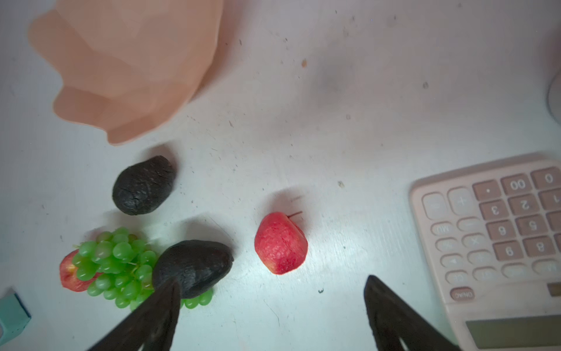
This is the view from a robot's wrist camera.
Suppose a straight sweep across the picture passes the dark avocado at pixel (143, 185) and then the red apple at pixel (281, 243). Does it end on the right or left side? Format: JSON
=> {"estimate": "right"}
Suppose a hand passes sideways just in front of the lens, blocking the dark avocado at pixel (143, 185) later than the red apple at pixel (281, 243). From which side, left or right, did it enter? Format: JSON
=> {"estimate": "right"}
